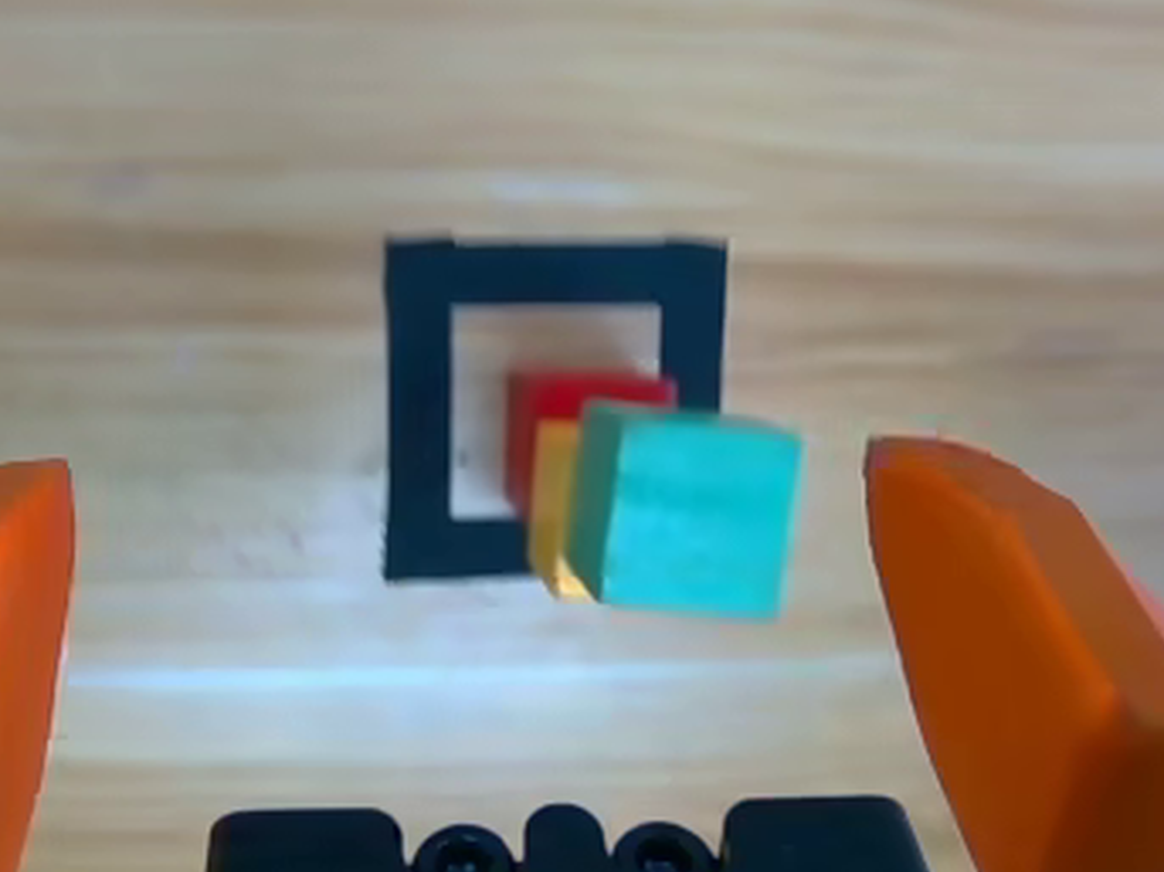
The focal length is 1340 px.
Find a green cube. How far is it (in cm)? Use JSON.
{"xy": [683, 497], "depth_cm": 32.5}
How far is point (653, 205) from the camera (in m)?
0.395
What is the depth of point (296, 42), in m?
0.383
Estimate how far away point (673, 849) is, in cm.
8.1
